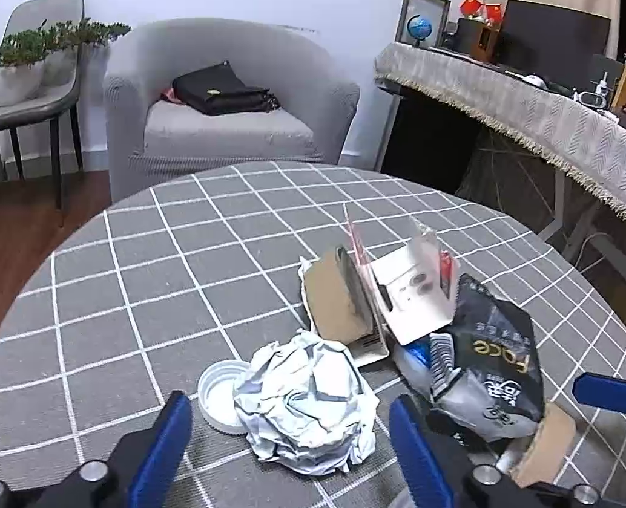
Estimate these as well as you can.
Tell me how far into the scene the point at (356, 144) sits, measured from the camera. Answer in centimeters.
178.2
Tell me how far into the scene the point at (422, 431) sits, measured from the camera. Answer in centimeters.
9.2
Tell me how far into the scene the point at (146, 113) sits, measured from the camera. Answer in centimeters.
97.0
Tell me how far into the scene the point at (245, 339) sits, measured from the camera. Answer in centimeters.
17.6
Tell me how far into the scene the point at (571, 404) sits, measured from the camera. Answer in centimeters.
17.8
Tell me how far into the scene the point at (473, 122) sits, measured from the camera. Answer in centimeters.
153.3
